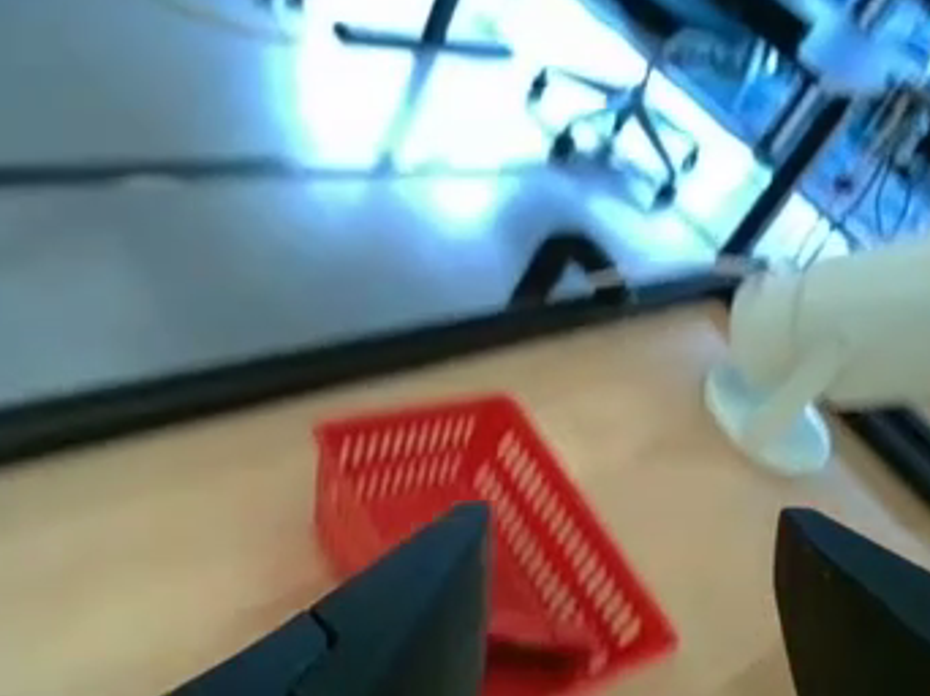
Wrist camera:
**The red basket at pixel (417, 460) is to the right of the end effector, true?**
Nope

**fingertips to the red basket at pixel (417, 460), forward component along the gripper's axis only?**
29.8cm

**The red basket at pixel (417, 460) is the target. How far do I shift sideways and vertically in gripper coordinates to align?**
7.6cm left, 12.5cm down

